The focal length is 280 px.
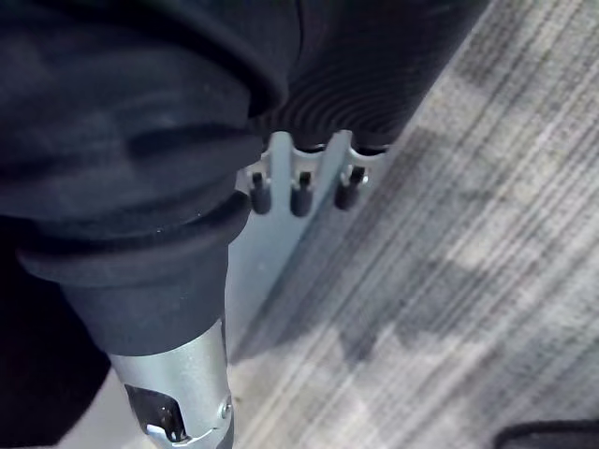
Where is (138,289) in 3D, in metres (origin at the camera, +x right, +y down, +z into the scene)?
(-0.028, 0.010, 0.051)

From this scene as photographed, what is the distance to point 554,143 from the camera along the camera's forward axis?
232mm

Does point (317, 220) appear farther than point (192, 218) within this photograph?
Yes

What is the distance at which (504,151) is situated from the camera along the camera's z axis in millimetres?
247

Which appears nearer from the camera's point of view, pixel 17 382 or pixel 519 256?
pixel 17 382

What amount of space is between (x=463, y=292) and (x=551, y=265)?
73 mm

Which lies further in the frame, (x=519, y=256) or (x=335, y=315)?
(x=335, y=315)

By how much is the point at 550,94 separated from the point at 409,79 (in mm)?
253

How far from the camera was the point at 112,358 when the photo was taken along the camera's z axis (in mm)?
57

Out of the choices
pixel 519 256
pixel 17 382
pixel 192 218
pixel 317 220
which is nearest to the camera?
pixel 192 218

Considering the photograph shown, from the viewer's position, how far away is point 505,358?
10.45 inches

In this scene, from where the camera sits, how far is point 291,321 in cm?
35.8

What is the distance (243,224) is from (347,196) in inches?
4.56

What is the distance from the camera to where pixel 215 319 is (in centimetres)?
6.9

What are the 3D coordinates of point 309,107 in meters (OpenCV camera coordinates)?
(0.005, -0.038, 0.083)

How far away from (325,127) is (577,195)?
0.862 ft

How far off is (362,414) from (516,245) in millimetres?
246

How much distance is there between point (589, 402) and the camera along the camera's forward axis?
24.1 centimetres

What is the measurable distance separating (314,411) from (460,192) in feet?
1.008

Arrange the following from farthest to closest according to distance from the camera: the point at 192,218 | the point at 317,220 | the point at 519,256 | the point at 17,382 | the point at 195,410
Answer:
the point at 317,220
the point at 519,256
the point at 17,382
the point at 195,410
the point at 192,218

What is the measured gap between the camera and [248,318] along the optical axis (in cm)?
37.0

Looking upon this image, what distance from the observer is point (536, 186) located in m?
0.241

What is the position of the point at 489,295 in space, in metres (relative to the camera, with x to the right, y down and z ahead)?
(0.186, 0.055, 0.265)
